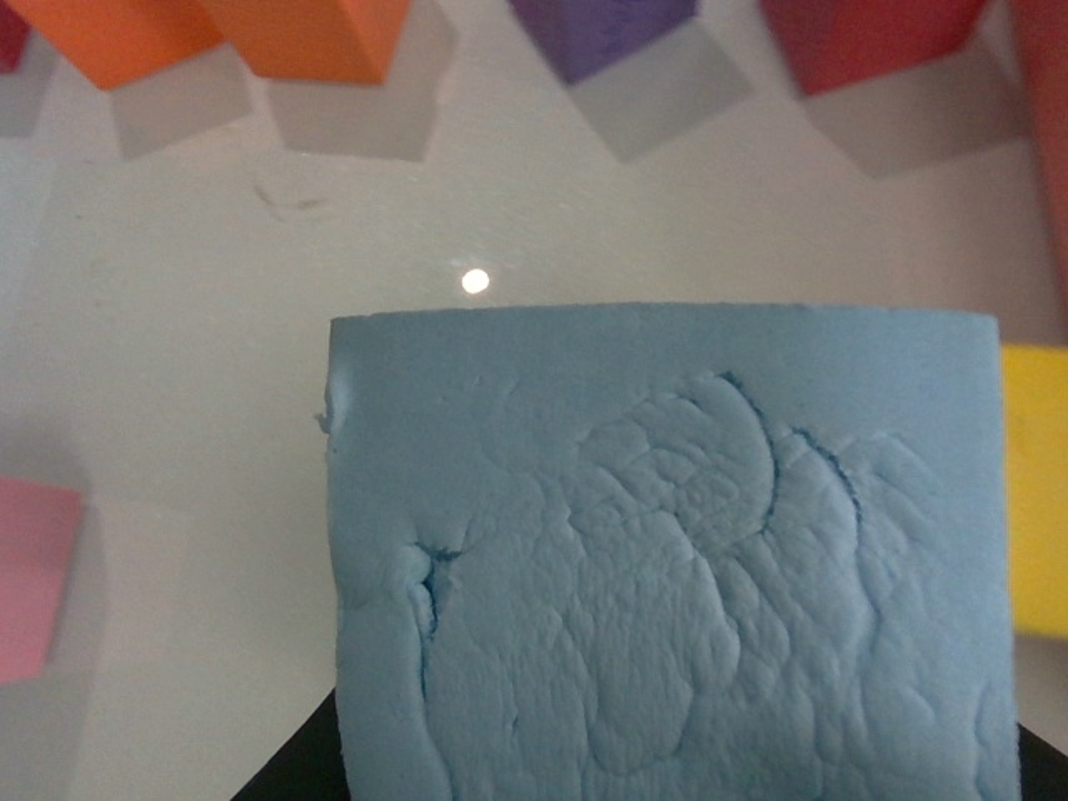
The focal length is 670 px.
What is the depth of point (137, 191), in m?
0.279
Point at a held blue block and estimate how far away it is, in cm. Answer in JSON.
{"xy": [668, 551], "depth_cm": 5.7}
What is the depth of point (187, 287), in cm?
26.2
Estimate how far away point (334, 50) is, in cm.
25.7
